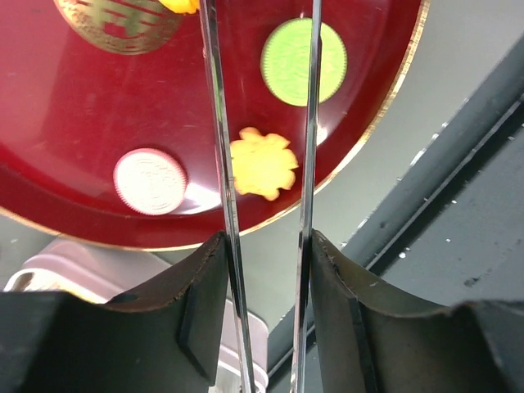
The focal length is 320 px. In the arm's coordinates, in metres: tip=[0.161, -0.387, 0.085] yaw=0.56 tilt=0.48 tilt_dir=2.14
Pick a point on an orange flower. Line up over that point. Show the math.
Orange flower: pixel (262, 164)
Spot straight below the gripper: (269, 195)
Gap right in the image ≈ -0.004 m
Gap up in the image ≈ 0.020 m
Image right, in the arm's axes = (cos(yaw), sin(yaw)) = (cos(0.56), sin(0.56)) = (0.847, 0.531)
Image up, in the arm's axes = (-sin(yaw), cos(yaw)) = (-0.531, 0.847)
Move = gap right × image right + gap up × image up = -0.004 × (0.847, 0.531) + 0.020 × (-0.531, 0.847) = (-0.014, 0.015) m
Goal = tip + move = (0.161, -0.387) + (-0.014, 0.015) = (0.147, -0.372) m
Length of the move = √((-0.014)² + 0.015²) = 0.021 m
Lined up to begin with (within 0.02 m)? 0.021 ≥ 0.02, so no
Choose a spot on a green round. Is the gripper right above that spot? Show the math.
Green round: pixel (304, 62)
Spot straight below the gripper: (269, 195)
Gap right in the image ≈ 0.019 m
Gap up in the image ≈ 0.075 m
Image right, in the arm's axes = (cos(yaw), sin(yaw)) = (cos(0.56), sin(0.56)) = (0.847, 0.531)
Image up, in the arm's axes = (-sin(yaw), cos(yaw)) = (-0.531, 0.847)
Move = gap right × image right + gap up × image up = 0.019 × (0.847, 0.531) + 0.075 × (-0.531, 0.847) = (-0.024, 0.074) m
Goal = tip + move = (0.161, -0.387) + (-0.024, 0.074) = (0.137, -0.313) m
Length of the move = √((-0.024)² + 0.074²) = 0.078 m
Lined up (within 0.02 m)? 0.078 ≥ 0.02, so no
